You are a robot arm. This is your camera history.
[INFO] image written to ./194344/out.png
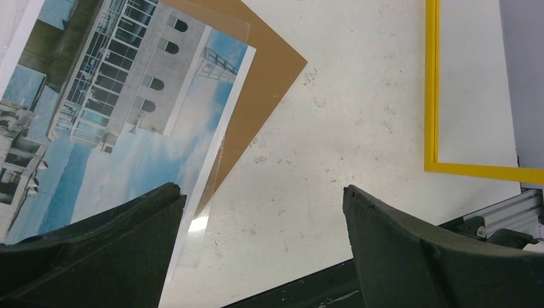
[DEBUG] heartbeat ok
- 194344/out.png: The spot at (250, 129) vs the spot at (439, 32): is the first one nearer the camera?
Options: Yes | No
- Yes
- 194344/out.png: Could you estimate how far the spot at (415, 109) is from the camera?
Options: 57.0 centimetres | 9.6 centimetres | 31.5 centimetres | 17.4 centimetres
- 57.0 centimetres
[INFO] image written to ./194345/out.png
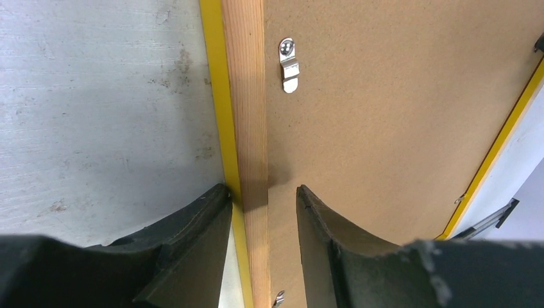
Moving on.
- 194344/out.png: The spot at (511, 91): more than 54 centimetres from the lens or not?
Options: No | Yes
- Yes
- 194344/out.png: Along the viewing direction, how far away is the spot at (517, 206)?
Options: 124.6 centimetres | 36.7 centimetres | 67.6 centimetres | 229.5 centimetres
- 67.6 centimetres
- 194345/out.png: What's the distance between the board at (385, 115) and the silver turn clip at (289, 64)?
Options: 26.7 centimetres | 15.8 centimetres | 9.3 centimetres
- 9.3 centimetres
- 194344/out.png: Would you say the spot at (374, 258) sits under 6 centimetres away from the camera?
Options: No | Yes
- No
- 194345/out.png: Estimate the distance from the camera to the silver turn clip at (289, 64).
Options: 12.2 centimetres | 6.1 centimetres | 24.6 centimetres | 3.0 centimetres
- 12.2 centimetres
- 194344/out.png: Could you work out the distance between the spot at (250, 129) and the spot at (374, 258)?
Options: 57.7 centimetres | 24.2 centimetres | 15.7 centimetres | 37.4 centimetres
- 37.4 centimetres
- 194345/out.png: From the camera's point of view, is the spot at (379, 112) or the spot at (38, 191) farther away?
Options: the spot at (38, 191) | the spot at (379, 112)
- the spot at (379, 112)
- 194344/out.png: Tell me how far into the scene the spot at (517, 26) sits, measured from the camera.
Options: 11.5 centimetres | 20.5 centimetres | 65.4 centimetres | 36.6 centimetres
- 65.4 centimetres
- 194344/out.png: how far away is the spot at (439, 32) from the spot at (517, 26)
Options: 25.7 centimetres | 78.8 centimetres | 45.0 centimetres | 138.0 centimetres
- 25.7 centimetres
